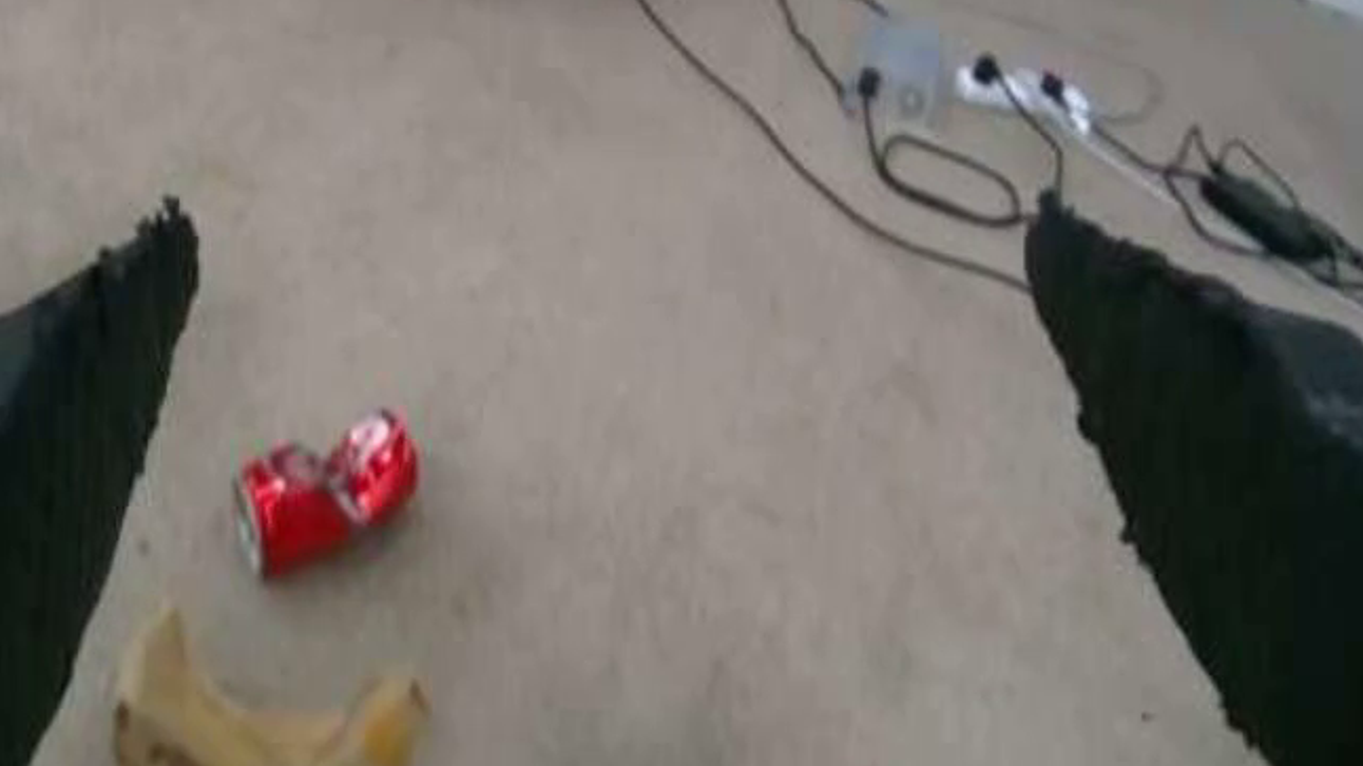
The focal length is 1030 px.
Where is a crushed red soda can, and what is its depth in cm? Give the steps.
Location: (325, 488)
Endpoints: (241, 526), (417, 456)
Span in the image = sqrt((417 - 241)^2 + (526 - 456)^2) = 189 px
Actual span: about 12.7 cm
Distance = focal length * actual span / span in the image = 1030 * 12.7 / 189 = 69.2 cm
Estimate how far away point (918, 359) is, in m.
1.046
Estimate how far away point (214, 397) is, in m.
0.808
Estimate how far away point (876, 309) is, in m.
1.101
